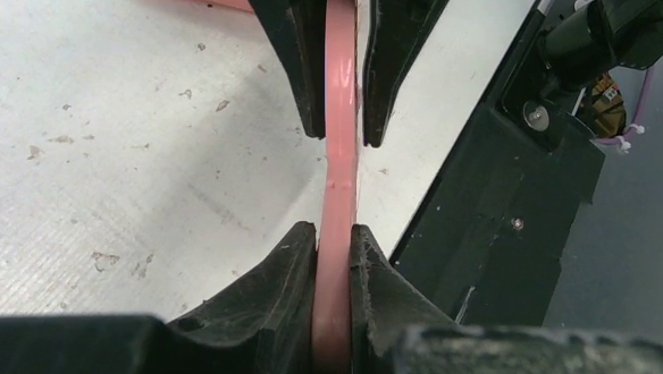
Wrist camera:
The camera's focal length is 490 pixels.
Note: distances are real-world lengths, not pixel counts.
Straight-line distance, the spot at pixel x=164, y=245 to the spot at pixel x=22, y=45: 0.15 metres.
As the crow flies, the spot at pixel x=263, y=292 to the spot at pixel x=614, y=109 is 0.51 metres.
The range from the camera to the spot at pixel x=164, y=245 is 0.30 metres.
